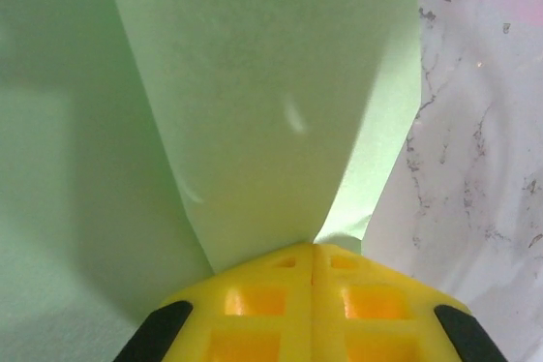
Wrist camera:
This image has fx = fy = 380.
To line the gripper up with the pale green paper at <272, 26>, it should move 7 mm left and 58 mm up.
